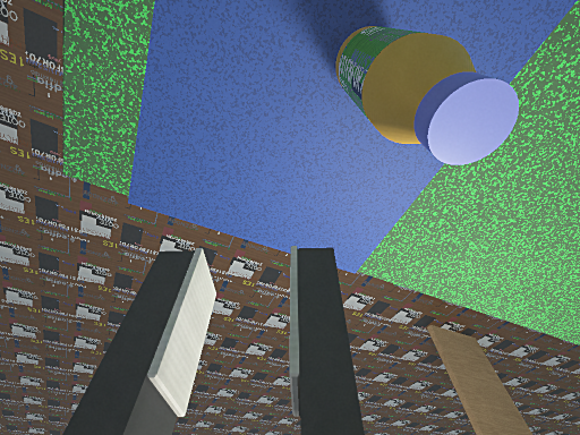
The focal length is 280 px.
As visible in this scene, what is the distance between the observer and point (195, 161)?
0.265 m

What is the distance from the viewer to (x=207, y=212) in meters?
0.299

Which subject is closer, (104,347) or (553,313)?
(553,313)

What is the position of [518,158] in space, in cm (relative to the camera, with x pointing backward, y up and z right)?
(-27.1, 5.7, 21.8)

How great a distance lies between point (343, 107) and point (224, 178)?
0.128 m

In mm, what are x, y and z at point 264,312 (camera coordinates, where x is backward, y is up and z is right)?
(-1571, -524, -141)

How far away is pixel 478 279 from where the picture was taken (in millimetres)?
371

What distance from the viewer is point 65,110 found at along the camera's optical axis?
0.237m

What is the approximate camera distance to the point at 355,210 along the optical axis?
302mm

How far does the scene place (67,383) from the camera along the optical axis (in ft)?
6.533

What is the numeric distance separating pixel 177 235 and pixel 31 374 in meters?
1.719

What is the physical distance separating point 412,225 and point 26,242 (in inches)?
62.88

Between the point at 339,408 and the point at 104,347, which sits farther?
the point at 104,347

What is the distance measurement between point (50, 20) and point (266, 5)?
3.159ft

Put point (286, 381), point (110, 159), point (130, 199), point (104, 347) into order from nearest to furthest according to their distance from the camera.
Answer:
point (110, 159)
point (130, 199)
point (104, 347)
point (286, 381)

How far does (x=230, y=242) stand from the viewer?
1274 millimetres

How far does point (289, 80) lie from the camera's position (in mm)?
227
